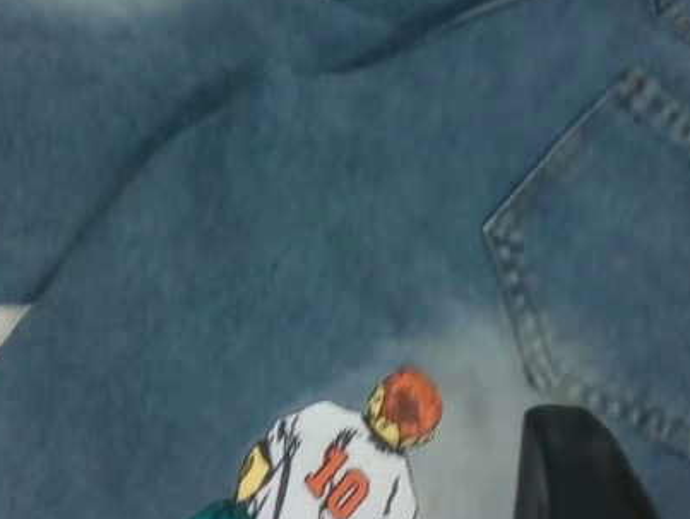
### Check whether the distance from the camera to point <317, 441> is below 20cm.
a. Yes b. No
b. No

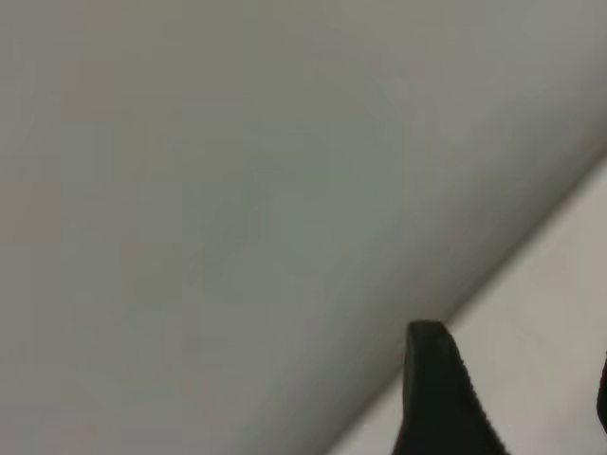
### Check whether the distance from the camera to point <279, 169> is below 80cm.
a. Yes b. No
a. Yes

